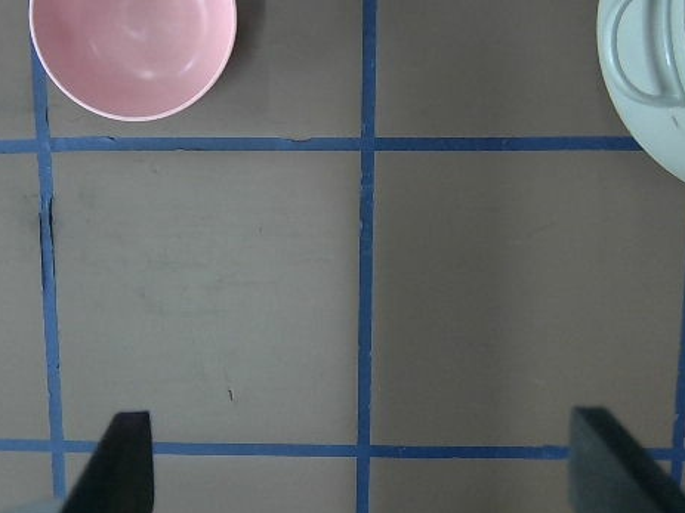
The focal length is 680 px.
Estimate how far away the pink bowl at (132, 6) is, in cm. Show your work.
Real size ≈ 13.3 cm
Edges: (30, 14), (235, 14)
Size in the image = 235 − 30 = 205 px
Depth = focal length × real size / size in the image = 680 × 13.3 / 205 = 44.1 cm
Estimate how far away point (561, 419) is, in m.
0.519
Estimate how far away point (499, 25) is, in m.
0.484
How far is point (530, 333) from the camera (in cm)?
51.2
